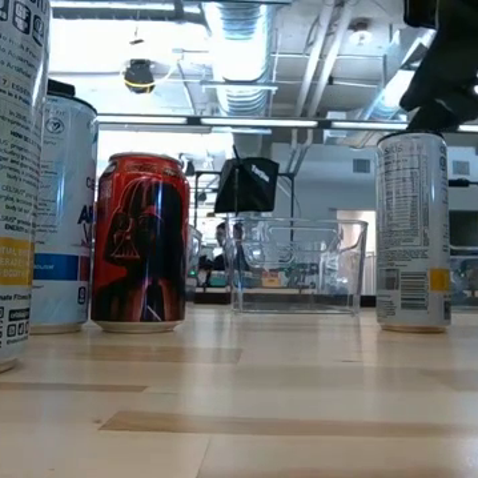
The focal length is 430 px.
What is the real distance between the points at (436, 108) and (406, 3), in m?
0.097
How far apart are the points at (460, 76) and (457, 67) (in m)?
0.007
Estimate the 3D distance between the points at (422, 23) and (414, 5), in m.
0.024
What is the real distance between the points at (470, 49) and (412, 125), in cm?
10.5
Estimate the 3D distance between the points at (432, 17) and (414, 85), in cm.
10.8
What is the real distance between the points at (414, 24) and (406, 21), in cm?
0.8
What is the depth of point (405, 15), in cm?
40.1
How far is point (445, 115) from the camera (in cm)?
40.9
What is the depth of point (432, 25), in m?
0.400
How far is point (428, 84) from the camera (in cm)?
32.5
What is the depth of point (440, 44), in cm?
32.1
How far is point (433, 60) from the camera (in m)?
0.323
